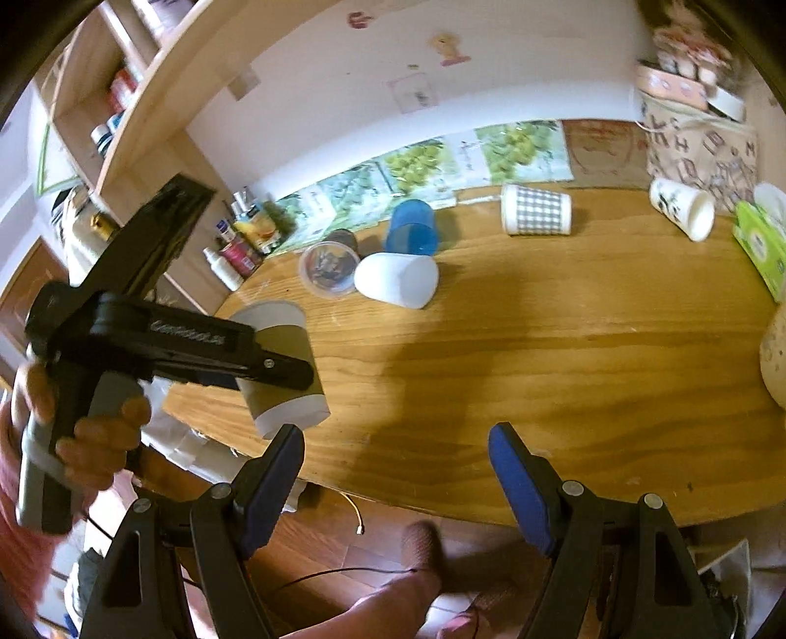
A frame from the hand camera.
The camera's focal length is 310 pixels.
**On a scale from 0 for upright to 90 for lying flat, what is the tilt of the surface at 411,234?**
about 4°

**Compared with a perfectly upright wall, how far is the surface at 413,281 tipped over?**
about 5°

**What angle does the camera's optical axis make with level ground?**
about 41°

